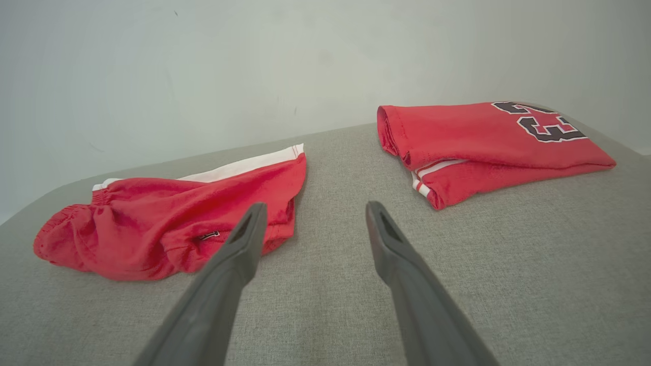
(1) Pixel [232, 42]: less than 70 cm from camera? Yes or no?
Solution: yes
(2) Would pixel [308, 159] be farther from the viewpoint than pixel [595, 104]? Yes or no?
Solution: no
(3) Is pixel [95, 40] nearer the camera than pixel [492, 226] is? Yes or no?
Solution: no
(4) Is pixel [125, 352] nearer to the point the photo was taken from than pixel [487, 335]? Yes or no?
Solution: no
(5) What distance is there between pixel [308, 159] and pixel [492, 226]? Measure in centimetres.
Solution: 22.3 cm
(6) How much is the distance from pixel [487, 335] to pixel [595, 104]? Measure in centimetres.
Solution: 70.1 cm
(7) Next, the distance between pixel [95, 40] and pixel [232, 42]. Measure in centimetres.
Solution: 29.0 cm
